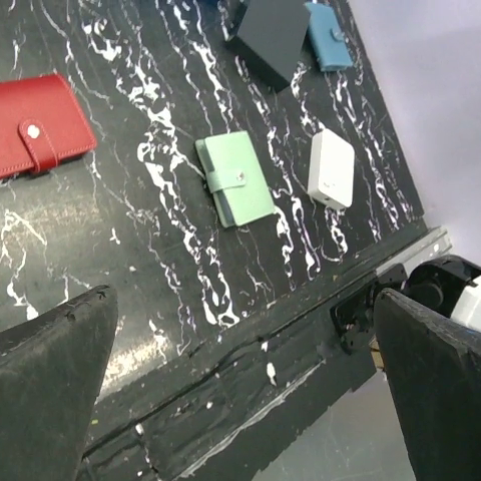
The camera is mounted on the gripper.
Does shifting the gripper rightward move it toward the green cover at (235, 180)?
nope
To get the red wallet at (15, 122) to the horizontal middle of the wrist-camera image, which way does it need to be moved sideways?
right
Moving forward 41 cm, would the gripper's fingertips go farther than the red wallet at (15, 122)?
yep
